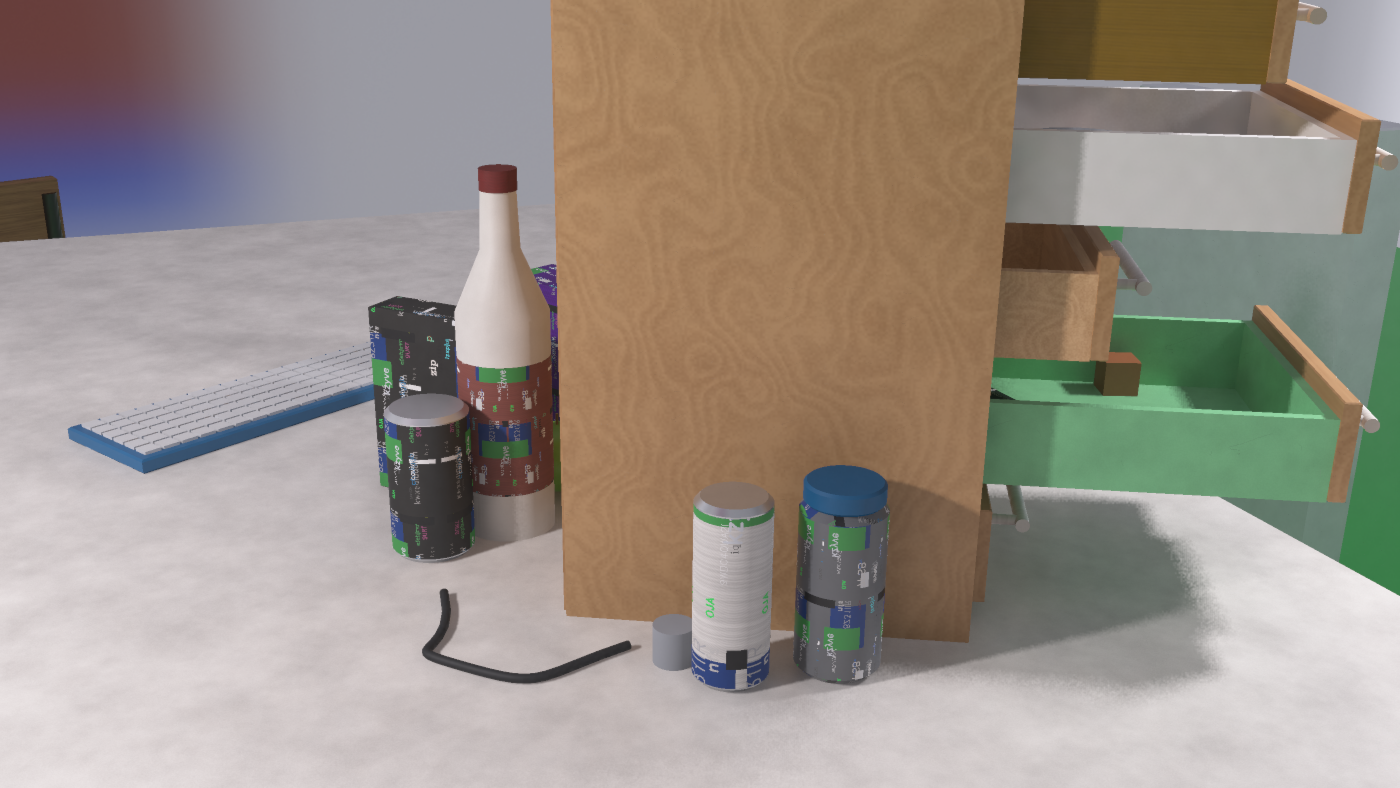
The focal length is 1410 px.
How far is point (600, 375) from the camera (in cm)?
97.4
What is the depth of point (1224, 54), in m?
0.885
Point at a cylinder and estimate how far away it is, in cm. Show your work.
Location: (672, 642)
Edge pixels: (672, 614), (672, 670)
Size in the image = 670 - 614 = 56 px
Real size ≈ 3.8 cm
Distance = focal length · real size / size in the image = 1410 · 3.8 / 56 = 95.7 cm
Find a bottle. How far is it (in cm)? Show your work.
Location: (506, 373)
Edge pixels: (495, 164), (512, 540)
Size in the image = √((512 - 495)² + (540 - 164)²) = 376 px
Real size ≈ 30.6 cm
Distance = focal length · real size / size in the image = 1410 · 30.6 / 376 = 114.8 cm
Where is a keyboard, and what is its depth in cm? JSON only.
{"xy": [231, 411], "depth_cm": 139.2}
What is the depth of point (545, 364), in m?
1.130
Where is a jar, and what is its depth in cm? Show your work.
Location: (841, 573)
Edge pixels: (833, 683), (847, 465)
Size in the image = √((847 - 833)² + (683 - 465)²) = 218 px
Real size ≈ 14.7 cm
Distance = focal length · real size / size in the image = 1410 · 14.7 / 218 = 95.1 cm
